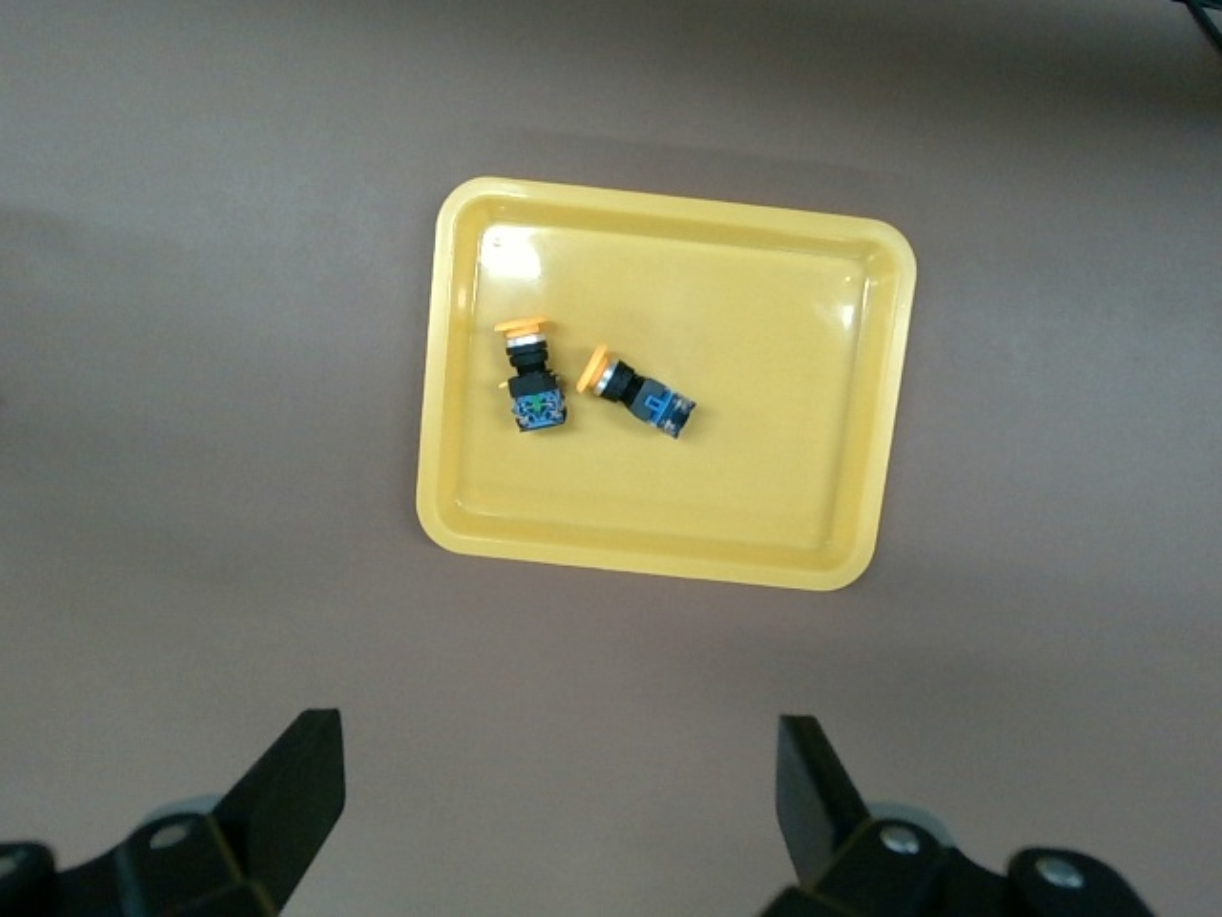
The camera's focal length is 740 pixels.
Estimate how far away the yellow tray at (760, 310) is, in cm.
53.6
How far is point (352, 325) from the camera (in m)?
0.55
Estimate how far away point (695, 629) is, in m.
0.57
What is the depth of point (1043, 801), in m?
0.59
